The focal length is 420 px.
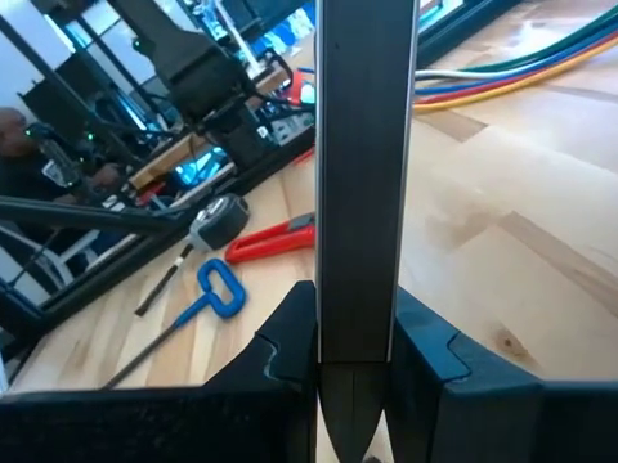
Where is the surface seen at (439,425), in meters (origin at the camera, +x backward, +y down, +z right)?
(-0.060, 0.028, 0.019)

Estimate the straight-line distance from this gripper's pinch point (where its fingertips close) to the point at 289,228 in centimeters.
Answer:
22.0

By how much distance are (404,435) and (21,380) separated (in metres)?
0.531

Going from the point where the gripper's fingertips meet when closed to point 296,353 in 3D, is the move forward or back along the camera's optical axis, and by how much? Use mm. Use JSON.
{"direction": "back", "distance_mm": 41}

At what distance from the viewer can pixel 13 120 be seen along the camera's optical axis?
74.94 inches

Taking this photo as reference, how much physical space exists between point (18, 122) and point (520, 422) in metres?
2.359

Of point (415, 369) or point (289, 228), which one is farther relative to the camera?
point (289, 228)

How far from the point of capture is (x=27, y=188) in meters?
2.010

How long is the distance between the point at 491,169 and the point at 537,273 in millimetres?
96

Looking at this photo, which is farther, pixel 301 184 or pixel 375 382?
pixel 301 184

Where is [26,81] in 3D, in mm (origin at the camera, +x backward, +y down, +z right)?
(-3735, -1335, -2510)

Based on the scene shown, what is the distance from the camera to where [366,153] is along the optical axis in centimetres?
6.6

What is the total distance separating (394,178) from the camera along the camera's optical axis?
6.7cm

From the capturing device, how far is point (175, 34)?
0.449 m

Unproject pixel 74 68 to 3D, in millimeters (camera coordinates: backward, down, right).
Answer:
(-3523, -1369, -1970)

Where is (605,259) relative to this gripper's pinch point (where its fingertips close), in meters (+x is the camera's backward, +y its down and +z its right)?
(-0.055, -0.006, 0.106)

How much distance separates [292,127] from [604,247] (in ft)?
1.240

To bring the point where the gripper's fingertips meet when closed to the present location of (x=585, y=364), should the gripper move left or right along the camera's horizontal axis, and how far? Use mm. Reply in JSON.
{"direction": "right", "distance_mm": 81}

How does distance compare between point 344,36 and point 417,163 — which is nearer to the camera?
point 344,36

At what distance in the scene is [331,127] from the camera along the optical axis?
0.065m

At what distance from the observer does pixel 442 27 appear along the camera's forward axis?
497 millimetres

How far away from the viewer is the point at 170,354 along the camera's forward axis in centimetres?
31.5

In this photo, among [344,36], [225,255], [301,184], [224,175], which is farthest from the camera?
[224,175]

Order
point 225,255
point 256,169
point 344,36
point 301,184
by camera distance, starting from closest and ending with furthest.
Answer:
point 344,36
point 225,255
point 301,184
point 256,169

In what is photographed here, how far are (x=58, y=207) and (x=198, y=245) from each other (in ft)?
0.644

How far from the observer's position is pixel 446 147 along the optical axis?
30.8 centimetres

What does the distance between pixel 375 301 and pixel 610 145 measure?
0.668ft
